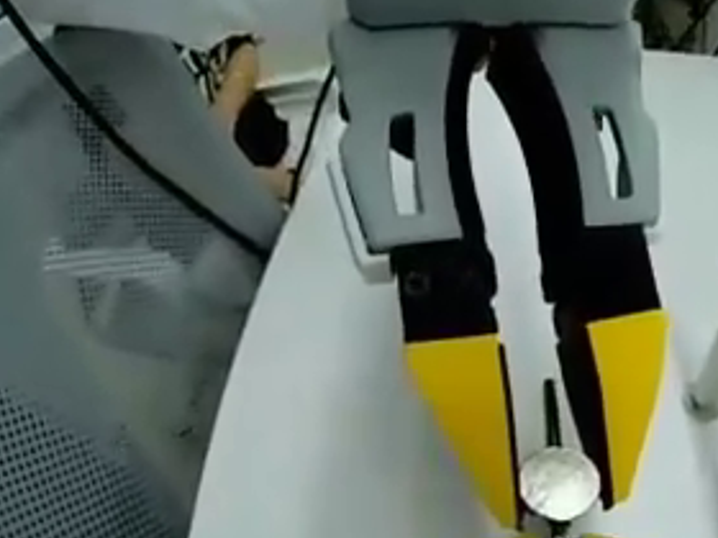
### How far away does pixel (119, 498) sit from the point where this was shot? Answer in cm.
Approximately 21.4 cm

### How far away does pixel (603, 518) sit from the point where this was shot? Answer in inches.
Approximately 6.2 in

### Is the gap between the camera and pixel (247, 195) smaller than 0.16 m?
No

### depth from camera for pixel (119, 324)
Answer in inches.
Approximately 9.9 in

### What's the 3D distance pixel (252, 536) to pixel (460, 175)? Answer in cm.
Approximately 14.7 cm

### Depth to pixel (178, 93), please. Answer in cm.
Approximately 28.7 cm

